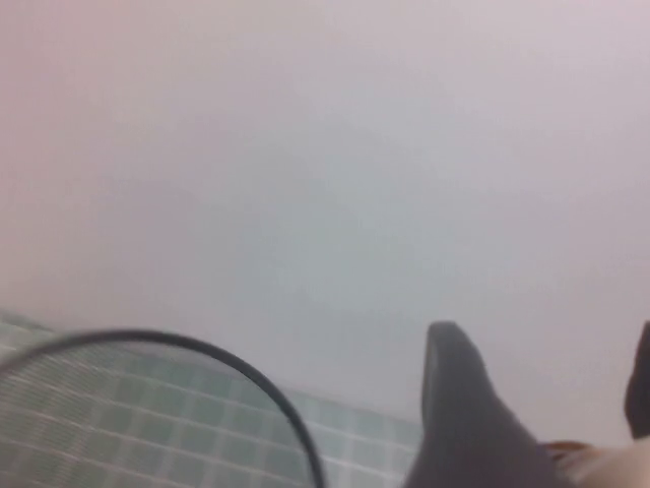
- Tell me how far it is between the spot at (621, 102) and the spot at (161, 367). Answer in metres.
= 0.573
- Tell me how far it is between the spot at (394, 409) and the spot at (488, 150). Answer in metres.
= 0.353
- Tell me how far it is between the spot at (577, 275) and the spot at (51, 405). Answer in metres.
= 0.605
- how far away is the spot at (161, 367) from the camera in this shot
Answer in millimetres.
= 762
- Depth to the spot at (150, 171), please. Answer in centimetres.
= 58.7
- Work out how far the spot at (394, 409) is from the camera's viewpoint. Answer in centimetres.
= 73.9
